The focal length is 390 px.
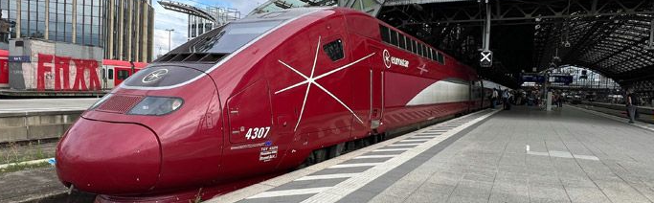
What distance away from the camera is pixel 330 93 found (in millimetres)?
6730

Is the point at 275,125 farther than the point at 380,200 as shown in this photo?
Yes

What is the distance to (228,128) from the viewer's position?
470 centimetres

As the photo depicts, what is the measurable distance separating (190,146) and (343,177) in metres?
2.01

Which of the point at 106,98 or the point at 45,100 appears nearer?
the point at 106,98

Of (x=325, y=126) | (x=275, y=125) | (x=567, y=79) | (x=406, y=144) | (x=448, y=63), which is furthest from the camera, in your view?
(x=567, y=79)

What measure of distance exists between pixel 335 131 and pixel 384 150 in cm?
136

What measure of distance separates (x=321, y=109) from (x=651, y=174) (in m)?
5.45

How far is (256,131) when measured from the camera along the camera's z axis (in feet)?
16.6

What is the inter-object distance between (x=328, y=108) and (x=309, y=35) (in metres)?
1.29

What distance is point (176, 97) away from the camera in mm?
4489

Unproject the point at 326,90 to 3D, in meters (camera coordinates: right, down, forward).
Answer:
(-0.01, -0.19, 6.59)

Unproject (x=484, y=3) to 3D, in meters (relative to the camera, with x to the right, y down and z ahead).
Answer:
(8.58, -5.33, 20.71)

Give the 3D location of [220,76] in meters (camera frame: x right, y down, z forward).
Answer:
(-1.31, -0.31, 4.85)

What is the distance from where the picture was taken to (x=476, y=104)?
85.2 feet

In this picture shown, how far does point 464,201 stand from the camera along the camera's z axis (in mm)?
4293

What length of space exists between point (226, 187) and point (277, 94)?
1403mm

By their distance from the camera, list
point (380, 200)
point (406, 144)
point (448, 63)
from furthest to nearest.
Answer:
point (448, 63), point (406, 144), point (380, 200)

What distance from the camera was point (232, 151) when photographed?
189 inches

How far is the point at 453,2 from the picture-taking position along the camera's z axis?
21.5 m

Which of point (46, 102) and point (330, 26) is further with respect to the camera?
point (46, 102)

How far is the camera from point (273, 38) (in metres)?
5.67

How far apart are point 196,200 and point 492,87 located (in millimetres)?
34579
